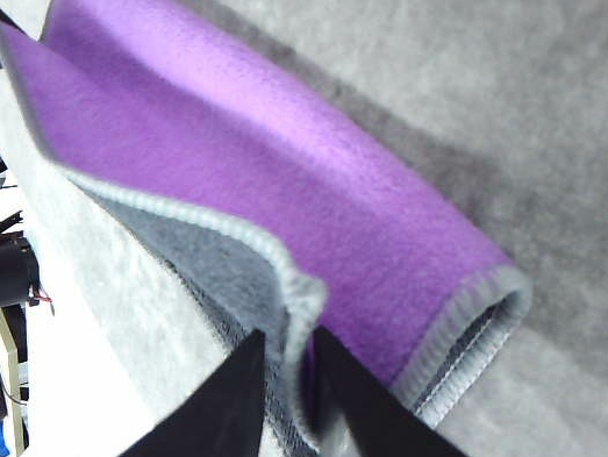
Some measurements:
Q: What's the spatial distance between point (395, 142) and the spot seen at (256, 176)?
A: about 4.1 centimeters
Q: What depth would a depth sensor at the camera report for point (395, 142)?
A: about 14.5 centimeters
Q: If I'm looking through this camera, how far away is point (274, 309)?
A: about 12.6 centimeters
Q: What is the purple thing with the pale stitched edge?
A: It is a folded piece of soft cloth, possibly a towel or cleaning cloth.
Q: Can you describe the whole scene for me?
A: A purple cloth with a light grey stitched border lies folded and rumpled on a mottled grey surface, showing a grey underside in places. Dark, blurry gripper tips poke in at the bottom of the view. At the left edge there is a bright white area with some black equipment and thin wires.
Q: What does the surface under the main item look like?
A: It is a mottled grey surface with a matte look.
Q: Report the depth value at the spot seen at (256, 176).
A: about 15.5 centimeters
